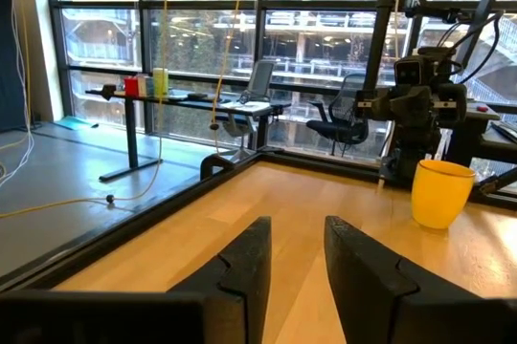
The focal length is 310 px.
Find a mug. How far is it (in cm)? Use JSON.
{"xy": [441, 193], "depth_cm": 50.2}
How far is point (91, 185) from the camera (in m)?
2.667
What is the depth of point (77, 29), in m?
3.923
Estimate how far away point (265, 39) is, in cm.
321.9
